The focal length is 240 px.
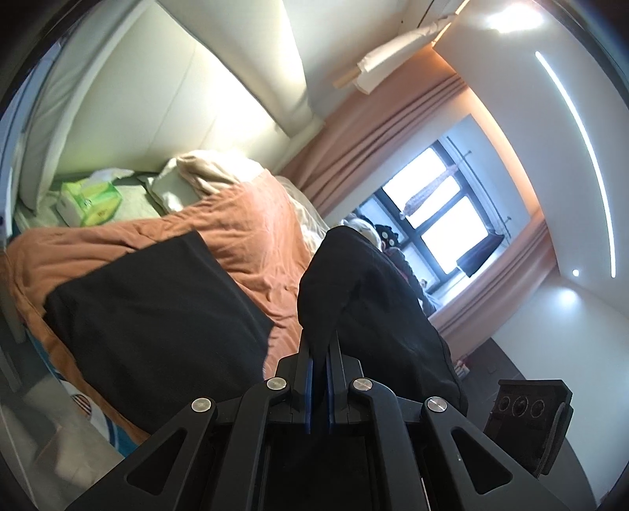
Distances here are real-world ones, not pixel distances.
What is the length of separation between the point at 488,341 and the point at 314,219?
2161mm

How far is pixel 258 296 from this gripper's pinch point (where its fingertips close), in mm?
547

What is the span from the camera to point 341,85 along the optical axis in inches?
48.51

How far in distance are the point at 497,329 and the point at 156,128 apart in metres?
2.91

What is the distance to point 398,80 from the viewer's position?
1341 mm

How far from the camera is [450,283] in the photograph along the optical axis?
8.978ft

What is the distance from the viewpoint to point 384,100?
1.43 m

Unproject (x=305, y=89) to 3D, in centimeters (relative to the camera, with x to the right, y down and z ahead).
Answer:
(-5.1, -95.9, 100.0)

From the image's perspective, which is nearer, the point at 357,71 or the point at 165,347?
the point at 165,347

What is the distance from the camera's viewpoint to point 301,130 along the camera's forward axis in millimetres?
1490

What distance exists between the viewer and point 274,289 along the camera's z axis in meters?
0.72

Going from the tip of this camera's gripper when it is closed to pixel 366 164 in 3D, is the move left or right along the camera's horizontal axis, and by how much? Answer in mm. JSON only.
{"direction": "right", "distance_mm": 375}

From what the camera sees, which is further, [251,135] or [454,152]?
[454,152]

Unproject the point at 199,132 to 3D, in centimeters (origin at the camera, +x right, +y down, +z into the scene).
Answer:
(-34.7, -42.0, 57.5)

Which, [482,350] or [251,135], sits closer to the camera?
[251,135]

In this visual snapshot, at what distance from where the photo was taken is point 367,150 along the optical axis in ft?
5.16

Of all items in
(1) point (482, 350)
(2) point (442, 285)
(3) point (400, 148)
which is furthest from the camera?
(2) point (442, 285)

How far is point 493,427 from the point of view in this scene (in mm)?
161

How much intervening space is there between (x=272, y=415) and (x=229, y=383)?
182mm

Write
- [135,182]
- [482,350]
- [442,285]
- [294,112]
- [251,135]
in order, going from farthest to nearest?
[442,285], [482,350], [294,112], [251,135], [135,182]

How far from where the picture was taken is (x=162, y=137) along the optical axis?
0.45 metres

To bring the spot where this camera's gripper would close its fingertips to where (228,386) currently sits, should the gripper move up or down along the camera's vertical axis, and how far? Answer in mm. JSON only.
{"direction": "down", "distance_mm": 79}

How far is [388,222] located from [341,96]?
5.071ft

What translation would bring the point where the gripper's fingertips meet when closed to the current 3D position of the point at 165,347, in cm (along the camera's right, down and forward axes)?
(-14.7, 3.8, 6.7)

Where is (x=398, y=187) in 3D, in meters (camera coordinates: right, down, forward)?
(0.942, -0.976, 2.536)

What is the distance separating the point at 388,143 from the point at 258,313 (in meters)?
1.67

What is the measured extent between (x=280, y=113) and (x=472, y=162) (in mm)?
2122
